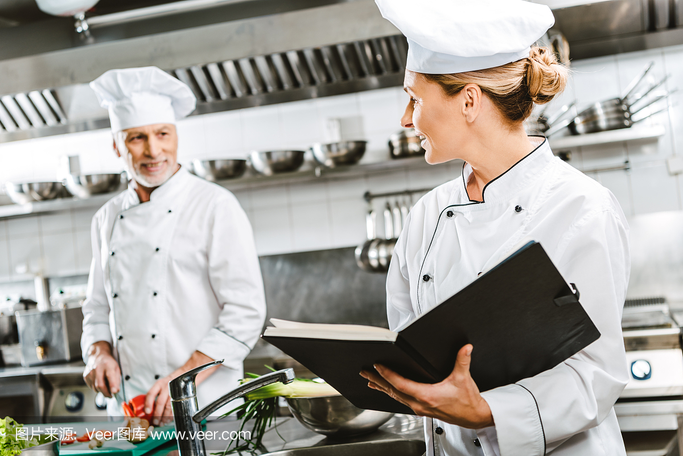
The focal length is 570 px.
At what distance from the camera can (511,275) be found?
28.1 inches

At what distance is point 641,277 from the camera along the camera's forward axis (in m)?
2.95

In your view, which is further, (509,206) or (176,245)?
(176,245)

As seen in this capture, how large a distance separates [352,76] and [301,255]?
1110mm

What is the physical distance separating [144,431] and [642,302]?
8.50ft

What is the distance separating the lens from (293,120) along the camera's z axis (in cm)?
342

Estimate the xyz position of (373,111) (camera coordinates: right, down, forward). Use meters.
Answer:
(0.19, -0.68, 3.31)

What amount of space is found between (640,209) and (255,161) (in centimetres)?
207

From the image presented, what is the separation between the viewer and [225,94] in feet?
10.1

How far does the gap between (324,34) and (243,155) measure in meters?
1.26

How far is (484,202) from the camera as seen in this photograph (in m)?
1.06

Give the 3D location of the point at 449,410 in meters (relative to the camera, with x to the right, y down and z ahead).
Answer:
(0.16, 0.27, 0.84)

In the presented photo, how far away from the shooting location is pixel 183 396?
1.04 m

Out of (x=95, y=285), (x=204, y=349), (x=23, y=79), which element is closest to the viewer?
(x=204, y=349)

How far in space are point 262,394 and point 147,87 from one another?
4.06 feet

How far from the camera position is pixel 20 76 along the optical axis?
2.70 meters

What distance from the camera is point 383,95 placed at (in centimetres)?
330

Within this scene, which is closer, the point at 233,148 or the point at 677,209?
the point at 677,209

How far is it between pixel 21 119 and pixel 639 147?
11.4 feet

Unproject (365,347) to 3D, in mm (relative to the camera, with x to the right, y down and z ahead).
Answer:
(32, 162, 767)

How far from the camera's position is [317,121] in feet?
11.1

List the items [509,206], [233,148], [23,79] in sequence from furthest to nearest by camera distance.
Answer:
[233,148], [23,79], [509,206]

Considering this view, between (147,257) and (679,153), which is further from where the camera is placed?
(679,153)
